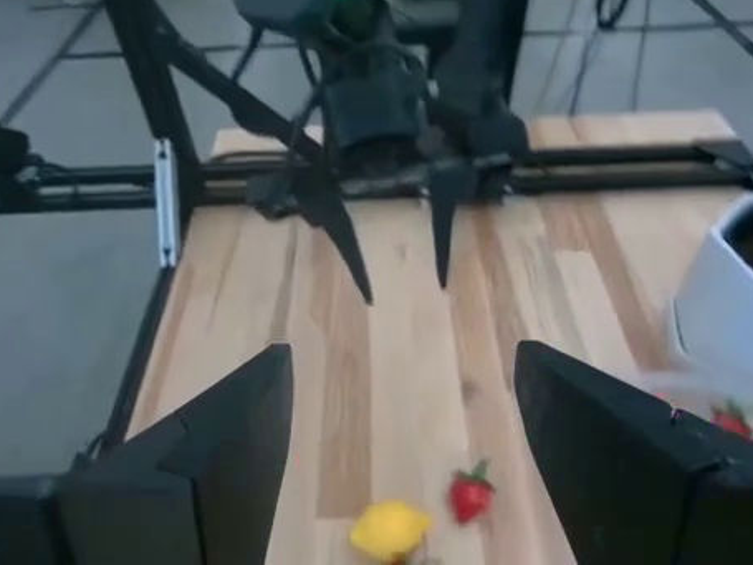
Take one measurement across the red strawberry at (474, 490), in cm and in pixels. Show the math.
True size ≈ 3.6 cm
Edge pixels: (450, 501), (491, 484)
Size in the image = √((491 − 450)² + (501 − 484)²) = 44 px
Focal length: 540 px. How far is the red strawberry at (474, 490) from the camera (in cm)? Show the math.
Distance = focal length × true size ÷ size in the image = 540 × 3.6 ÷ 44 = 44.2 cm
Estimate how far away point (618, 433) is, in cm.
7.1
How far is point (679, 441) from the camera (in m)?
0.065
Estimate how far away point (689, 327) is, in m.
0.509
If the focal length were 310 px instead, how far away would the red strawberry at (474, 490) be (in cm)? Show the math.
Distance = focal length × true size ÷ size in the image = 310 × 3.6 ÷ 44 = 25.4 cm
